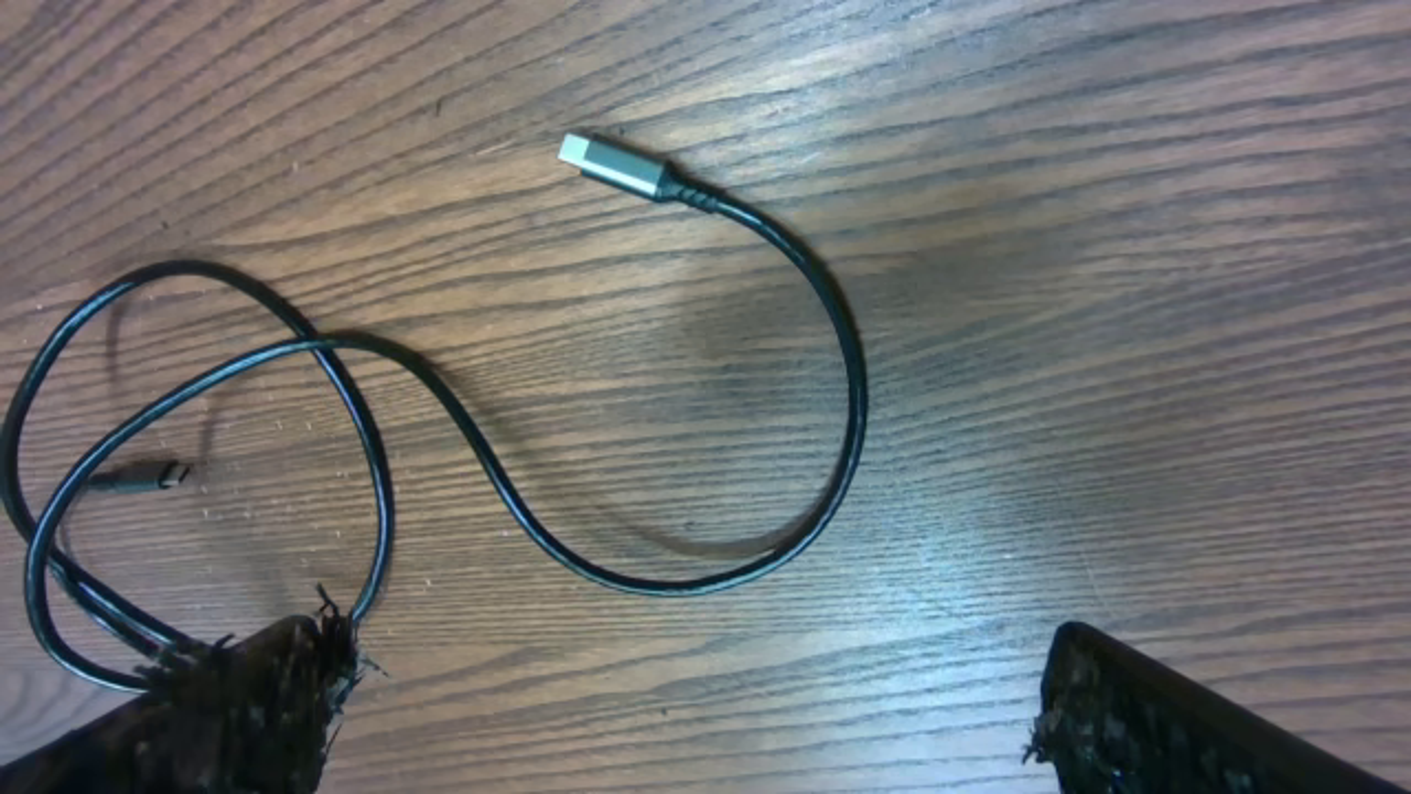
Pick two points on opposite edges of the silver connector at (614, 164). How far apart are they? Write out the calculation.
Actual span ≈ 2.8 cm
Opposite edges: (563, 147), (663, 182)
Span in the image = √((663 - 563)² + (182 - 147)²) = 106 px
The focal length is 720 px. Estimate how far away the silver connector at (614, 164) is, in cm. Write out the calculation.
Distance = focal length × actual span / span in the image = 720 × 2.8 / 106 = 19.0 cm
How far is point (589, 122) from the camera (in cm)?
19.0
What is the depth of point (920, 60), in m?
0.17
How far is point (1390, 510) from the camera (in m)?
0.17
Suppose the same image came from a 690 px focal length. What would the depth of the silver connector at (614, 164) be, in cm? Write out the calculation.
Distance = focal length × actual span / span in the image = 690 × 2.8 / 106 = 18.2 cm
